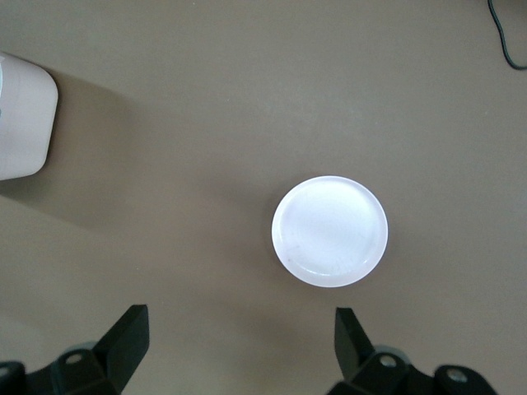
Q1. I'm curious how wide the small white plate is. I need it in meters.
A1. 0.186 m

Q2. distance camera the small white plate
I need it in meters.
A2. 0.530 m

